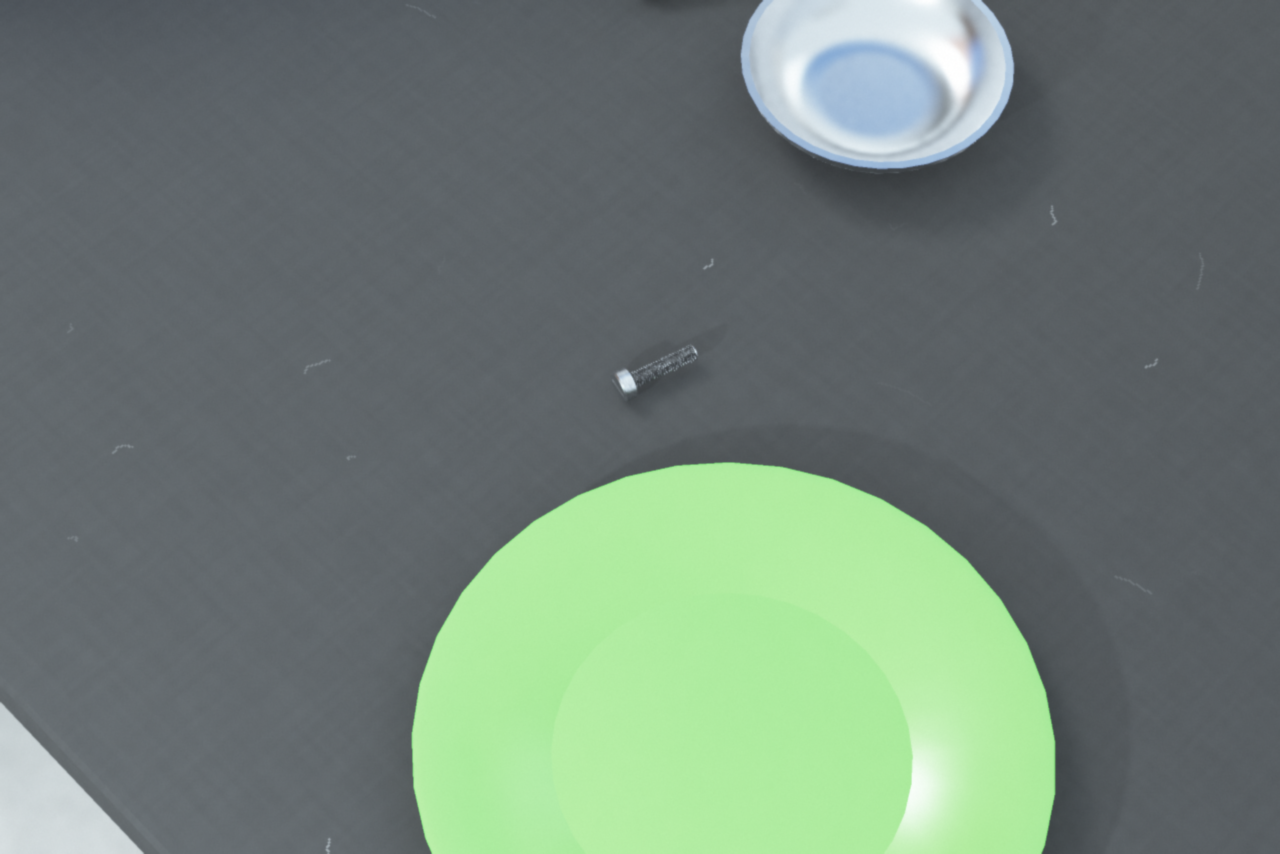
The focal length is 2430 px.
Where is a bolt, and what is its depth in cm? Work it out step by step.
Location: (649, 372)
Opposite edges: (614, 389), (694, 349)
Size in pixels = √((694 - 614)² + (389 - 349)²) = 89 px
True size ≈ 3.2 cm
Depth = focal length × true size / size in pixels = 2430 × 3.2 / 89 = 87.4 cm
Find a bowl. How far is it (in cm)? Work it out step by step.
Location: (878, 78)
Opposite edges: (747, 86), (1011, 86)
Size in pixels = 1011 - 747 = 264 px
True size ≈ 9.7 cm
Depth = focal length × true size / size in pixels = 2430 × 9.7 / 264 = 89.3 cm
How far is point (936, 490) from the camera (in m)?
0.827
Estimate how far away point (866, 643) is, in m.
0.791
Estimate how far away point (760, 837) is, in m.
0.756
